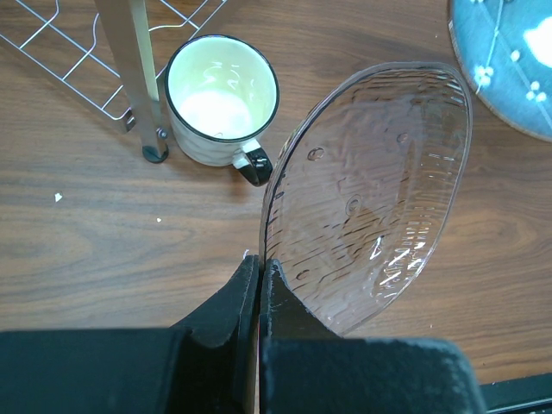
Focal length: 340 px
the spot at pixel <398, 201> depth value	18 cm
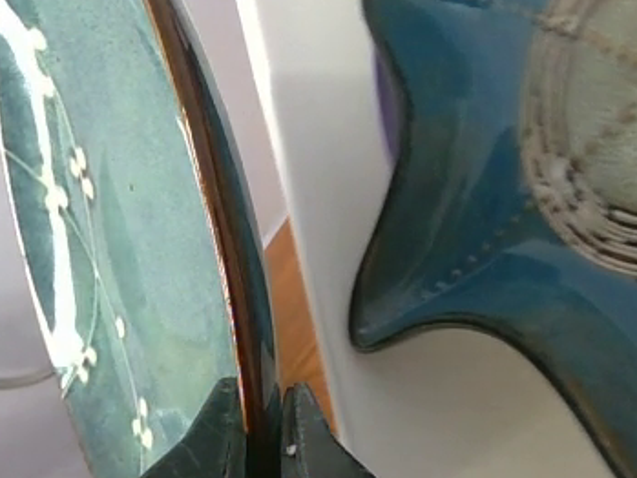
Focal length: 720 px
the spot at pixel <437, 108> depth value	23 cm
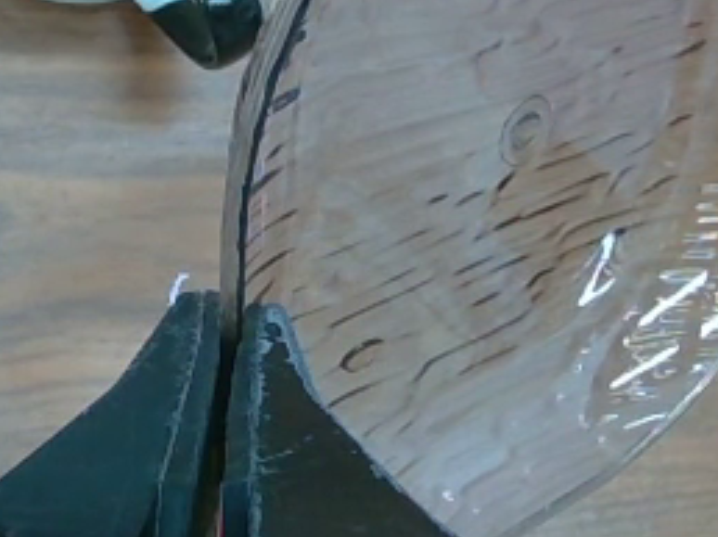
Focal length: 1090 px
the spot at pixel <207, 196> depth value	34 cm
